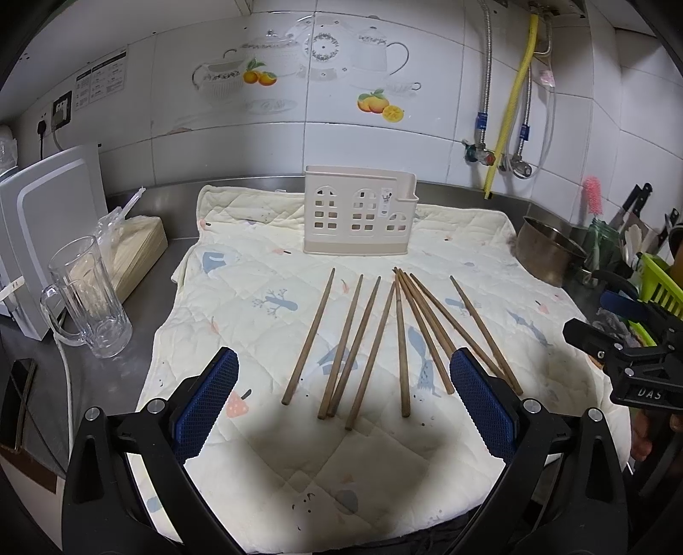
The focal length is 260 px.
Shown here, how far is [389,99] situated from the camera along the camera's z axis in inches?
17.27

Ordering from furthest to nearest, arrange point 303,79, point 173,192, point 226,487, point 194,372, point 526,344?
1. point 173,192
2. point 303,79
3. point 526,344
4. point 194,372
5. point 226,487

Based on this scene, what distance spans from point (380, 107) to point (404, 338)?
0.437m

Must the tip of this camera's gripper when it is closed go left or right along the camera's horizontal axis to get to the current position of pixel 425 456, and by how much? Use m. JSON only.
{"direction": "right", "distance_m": 0.069}

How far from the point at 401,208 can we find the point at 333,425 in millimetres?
345

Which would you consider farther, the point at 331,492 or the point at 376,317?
the point at 376,317

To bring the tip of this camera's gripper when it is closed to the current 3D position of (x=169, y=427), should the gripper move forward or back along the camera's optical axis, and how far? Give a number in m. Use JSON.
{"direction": "back", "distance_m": 0.074}

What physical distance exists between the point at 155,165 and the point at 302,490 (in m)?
0.602

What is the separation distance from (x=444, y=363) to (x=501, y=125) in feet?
1.916

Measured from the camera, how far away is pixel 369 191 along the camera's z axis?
0.397 meters

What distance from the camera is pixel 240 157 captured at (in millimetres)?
454

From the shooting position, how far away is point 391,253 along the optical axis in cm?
47.0

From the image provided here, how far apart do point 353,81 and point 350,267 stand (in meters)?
0.362

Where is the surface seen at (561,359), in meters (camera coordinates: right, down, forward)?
(0.309, 0.118, 0.265)

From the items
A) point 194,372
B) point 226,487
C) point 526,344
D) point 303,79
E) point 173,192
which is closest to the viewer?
point 226,487

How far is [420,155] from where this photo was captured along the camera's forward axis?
518 mm

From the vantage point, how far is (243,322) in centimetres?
29.8

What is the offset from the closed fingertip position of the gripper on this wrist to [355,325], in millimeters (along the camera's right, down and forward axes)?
(14, 25, 184)

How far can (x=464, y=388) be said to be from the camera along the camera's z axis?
92mm

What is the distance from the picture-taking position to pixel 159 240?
1.357ft

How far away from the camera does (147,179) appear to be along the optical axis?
0.423 meters

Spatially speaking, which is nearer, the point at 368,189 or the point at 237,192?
the point at 368,189

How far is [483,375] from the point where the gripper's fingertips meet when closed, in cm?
7.1

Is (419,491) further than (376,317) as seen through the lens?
No

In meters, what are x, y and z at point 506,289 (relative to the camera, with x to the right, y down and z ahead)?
(0.290, 0.024, 0.404)

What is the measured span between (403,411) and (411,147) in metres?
0.502

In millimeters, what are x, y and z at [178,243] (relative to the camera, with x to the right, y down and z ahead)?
(-344, -67, 466)
